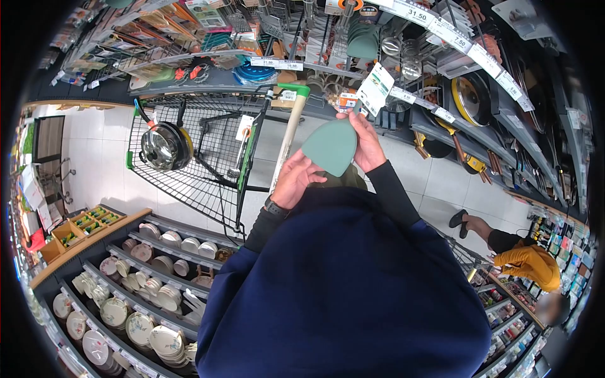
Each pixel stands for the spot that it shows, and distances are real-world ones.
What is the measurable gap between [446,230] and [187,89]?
8.866 feet

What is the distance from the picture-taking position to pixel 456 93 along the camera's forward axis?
21.24 inches

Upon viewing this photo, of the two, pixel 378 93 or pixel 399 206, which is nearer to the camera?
pixel 399 206

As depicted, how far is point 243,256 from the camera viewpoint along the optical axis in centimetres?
41.7

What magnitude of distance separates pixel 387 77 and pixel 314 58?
339 millimetres

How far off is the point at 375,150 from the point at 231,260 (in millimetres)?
401

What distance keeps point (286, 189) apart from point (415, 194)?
1655 millimetres

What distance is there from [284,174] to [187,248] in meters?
1.591

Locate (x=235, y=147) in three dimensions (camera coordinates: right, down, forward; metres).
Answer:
(-0.405, -0.280, 1.023)

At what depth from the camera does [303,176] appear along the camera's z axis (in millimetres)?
427

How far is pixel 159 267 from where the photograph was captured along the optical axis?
114.3cm

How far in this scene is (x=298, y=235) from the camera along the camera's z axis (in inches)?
13.92

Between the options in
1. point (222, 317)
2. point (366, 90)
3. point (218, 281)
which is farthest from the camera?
point (366, 90)

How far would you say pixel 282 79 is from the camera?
0.944 metres

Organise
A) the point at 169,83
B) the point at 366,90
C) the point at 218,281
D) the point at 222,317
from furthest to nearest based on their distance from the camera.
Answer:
the point at 169,83, the point at 366,90, the point at 218,281, the point at 222,317

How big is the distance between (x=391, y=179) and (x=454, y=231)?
2204 mm

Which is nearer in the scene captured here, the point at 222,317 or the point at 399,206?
the point at 222,317

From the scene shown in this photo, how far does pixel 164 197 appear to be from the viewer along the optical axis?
1.578m

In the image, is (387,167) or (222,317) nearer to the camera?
(222,317)

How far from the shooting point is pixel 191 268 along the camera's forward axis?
1.224 metres

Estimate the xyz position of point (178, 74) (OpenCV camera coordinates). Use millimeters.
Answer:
(-824, -787, 855)

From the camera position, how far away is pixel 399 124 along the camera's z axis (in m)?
1.321

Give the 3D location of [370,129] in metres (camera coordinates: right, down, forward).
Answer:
(0.130, -0.138, 0.372)
